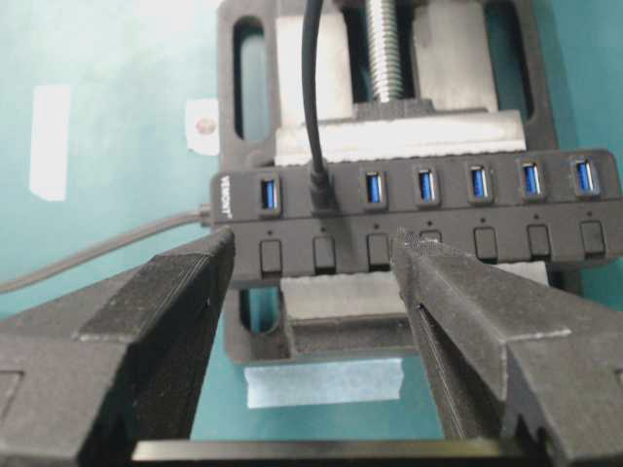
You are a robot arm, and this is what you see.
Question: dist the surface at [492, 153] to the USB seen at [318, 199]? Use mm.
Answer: approx. 75 millimeters

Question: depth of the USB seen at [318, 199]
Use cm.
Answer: approx. 23.9 centimeters

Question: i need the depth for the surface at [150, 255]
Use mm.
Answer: approx. 309 millimeters

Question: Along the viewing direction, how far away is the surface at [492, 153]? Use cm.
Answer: approx. 25.5 centimeters

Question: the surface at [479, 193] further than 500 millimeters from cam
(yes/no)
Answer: no

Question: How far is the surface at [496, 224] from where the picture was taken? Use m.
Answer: approx. 0.245 meters

